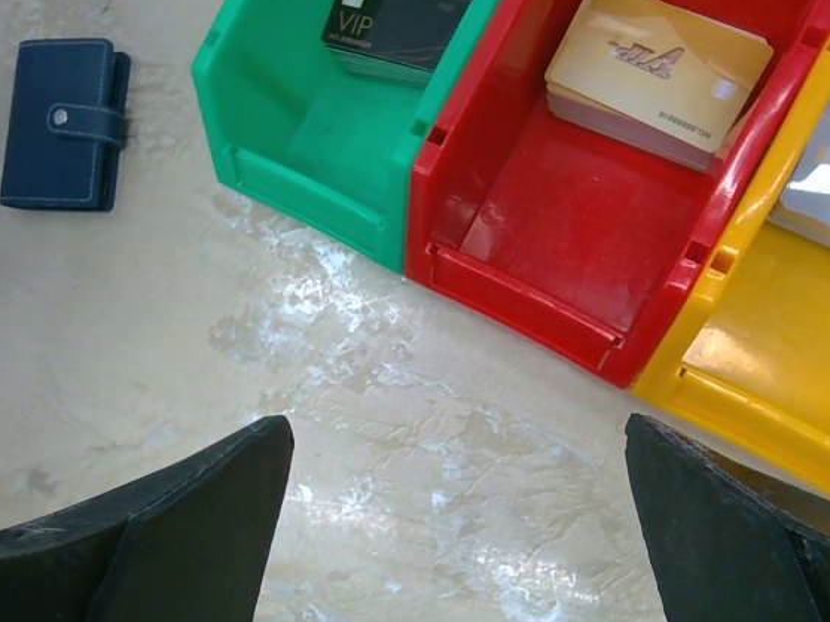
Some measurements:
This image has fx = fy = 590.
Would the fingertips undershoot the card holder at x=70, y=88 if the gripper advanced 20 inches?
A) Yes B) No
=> B)
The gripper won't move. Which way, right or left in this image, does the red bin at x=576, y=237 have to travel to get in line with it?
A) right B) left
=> B)
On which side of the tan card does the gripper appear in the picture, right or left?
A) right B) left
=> B)
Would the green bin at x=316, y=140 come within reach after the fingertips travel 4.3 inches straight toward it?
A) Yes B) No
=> B)
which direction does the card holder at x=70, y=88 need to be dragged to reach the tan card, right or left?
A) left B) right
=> B)
